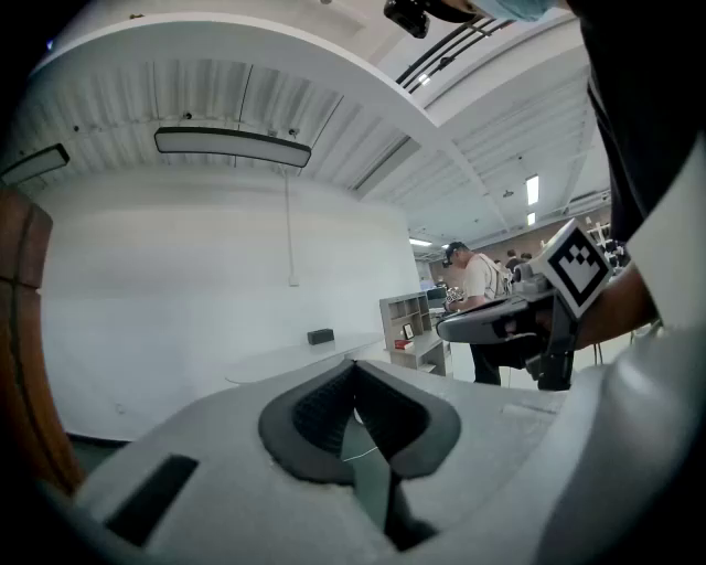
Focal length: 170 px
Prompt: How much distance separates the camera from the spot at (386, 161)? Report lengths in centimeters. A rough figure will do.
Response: ~179cm

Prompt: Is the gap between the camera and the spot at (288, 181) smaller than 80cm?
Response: No

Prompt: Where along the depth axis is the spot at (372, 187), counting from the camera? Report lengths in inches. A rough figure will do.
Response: ~81in

